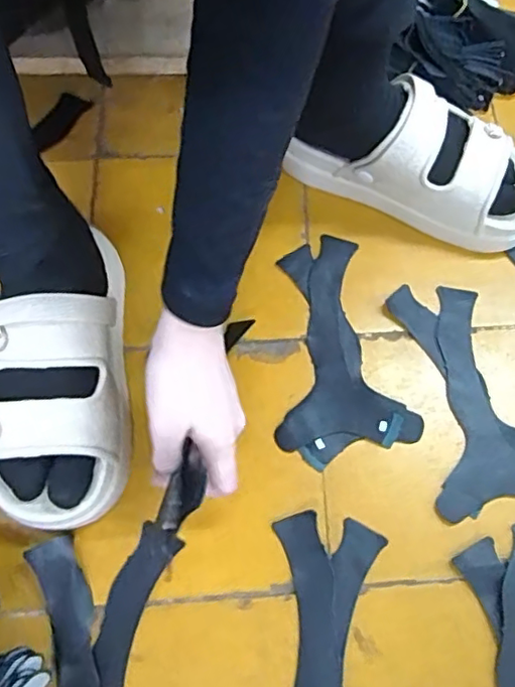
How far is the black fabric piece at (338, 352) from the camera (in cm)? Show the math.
Edges: (324, 234), (404, 444)
Physical span: about 19.5 cm
Span in the image = sqrt((404 - 324)^2 + (444 - 234)^2) = 225 px
Focal length: about 600 px
Distance = focal length * physical span / span in the image = 600 * 19.5 / 225 = 52.0 cm
